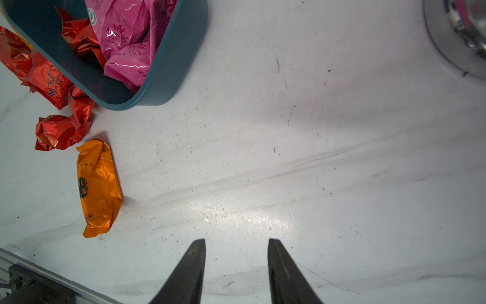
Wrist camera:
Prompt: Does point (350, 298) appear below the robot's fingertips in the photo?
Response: Yes

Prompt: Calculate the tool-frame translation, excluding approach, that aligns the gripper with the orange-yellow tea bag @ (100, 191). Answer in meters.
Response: 0.207 meters to the left / 0.074 meters down

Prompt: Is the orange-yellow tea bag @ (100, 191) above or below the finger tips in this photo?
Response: Above

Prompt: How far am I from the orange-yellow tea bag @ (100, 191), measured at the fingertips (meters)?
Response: 0.259 meters

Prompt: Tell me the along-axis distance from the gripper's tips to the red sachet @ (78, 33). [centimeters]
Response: 17.3 centimeters

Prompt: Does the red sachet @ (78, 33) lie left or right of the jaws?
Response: Left

